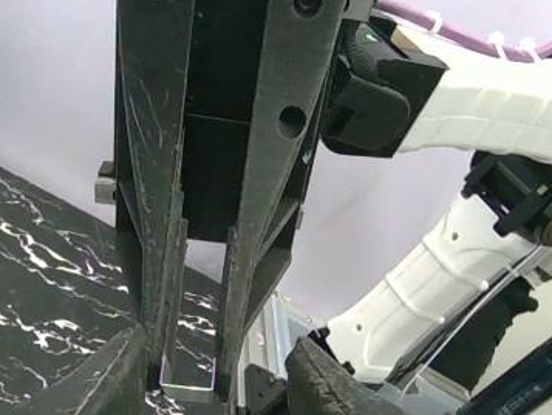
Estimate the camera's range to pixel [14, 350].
52.1 centimetres.
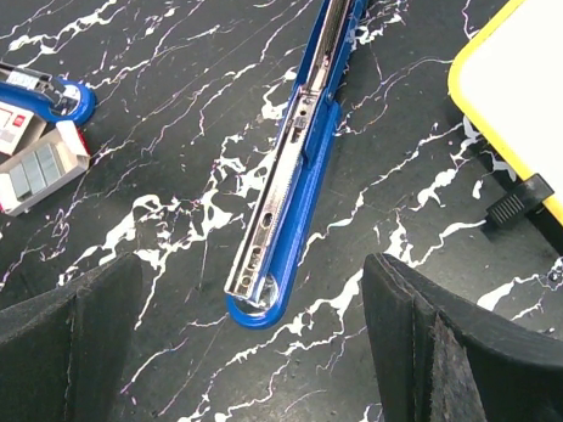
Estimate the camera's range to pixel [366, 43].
32.8 centimetres.
